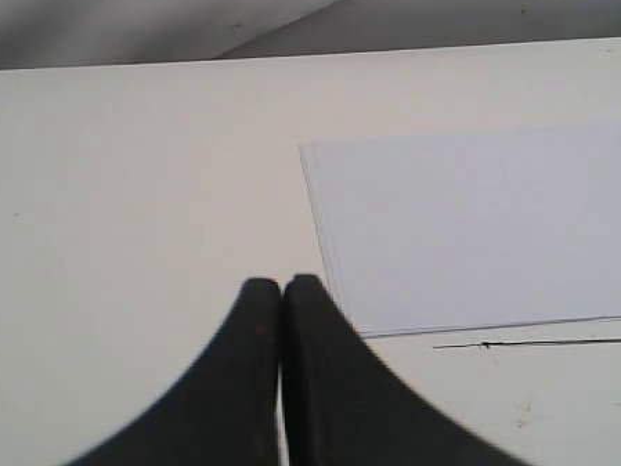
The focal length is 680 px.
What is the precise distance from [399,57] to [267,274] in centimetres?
34.3

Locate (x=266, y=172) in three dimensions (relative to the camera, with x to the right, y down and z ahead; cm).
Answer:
(-3.3, -4.6, 50.7)

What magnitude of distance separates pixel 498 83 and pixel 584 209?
19.4 centimetres

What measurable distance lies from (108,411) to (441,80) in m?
0.428

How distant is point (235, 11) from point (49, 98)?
255mm

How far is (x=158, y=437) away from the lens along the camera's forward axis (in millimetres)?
69

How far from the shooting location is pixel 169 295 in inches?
15.88

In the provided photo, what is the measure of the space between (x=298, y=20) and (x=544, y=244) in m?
0.456

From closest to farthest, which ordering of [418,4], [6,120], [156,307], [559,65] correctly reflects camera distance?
[156,307] → [6,120] → [559,65] → [418,4]

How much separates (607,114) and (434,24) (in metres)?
0.300

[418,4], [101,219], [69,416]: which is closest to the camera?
[69,416]

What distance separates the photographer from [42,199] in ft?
1.566

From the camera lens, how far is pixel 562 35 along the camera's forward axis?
2.786 feet

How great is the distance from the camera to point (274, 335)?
0.314 feet

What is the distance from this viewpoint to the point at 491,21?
82.2 centimetres

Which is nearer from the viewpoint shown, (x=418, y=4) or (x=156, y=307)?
(x=156, y=307)

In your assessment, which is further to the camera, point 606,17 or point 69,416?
point 606,17

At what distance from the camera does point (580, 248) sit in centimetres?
43.7

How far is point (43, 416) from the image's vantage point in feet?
1.105

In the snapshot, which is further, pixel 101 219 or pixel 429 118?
pixel 429 118

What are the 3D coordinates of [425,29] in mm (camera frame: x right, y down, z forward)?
(139, -247, 817)

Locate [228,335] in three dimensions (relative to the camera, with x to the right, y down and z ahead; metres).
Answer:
(-0.011, 0.014, 0.095)

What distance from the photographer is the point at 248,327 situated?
0.097 m
